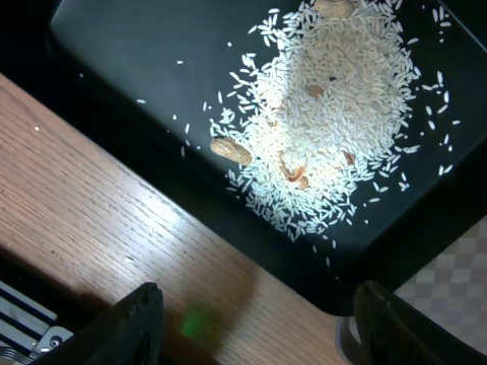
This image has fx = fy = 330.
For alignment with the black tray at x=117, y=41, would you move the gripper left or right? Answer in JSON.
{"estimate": "left"}
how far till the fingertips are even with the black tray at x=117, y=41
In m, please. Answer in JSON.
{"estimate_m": 0.143}
